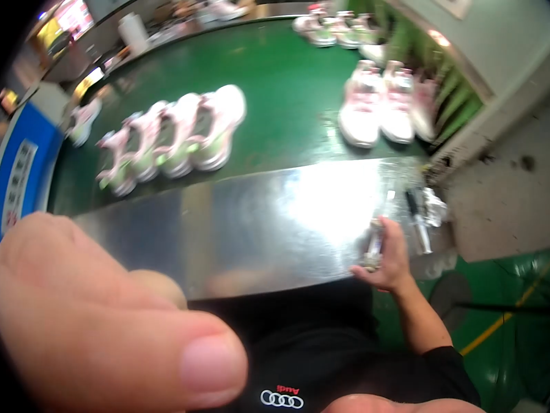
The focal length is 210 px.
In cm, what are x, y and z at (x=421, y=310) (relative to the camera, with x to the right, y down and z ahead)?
(26.4, 19.2, 28.4)

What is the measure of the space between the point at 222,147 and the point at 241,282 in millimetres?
286

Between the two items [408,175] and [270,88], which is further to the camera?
[270,88]

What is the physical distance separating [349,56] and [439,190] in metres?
0.525

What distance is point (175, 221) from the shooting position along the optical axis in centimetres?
42.6

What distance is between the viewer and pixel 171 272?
388 millimetres

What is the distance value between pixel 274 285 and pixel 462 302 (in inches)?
48.75

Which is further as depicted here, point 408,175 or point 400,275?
point 408,175

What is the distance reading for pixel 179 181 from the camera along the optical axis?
0.477m

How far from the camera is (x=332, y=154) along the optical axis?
1.502 feet

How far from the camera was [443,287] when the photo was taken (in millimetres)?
835

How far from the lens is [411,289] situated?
303mm

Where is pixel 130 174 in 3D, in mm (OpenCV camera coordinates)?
(-374, -82, 446)

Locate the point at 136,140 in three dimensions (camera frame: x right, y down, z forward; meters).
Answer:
(-0.322, -0.150, 0.395)

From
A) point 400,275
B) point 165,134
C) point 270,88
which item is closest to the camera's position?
point 400,275

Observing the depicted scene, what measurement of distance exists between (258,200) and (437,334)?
0.445m

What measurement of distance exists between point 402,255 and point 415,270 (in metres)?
0.663

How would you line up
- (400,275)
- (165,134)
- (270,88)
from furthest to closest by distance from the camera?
1. (270,88)
2. (165,134)
3. (400,275)

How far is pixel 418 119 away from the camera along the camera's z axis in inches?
16.65

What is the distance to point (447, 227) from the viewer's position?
355 millimetres

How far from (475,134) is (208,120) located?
1.658ft

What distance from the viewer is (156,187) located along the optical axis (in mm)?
478

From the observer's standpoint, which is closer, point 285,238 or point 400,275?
point 400,275
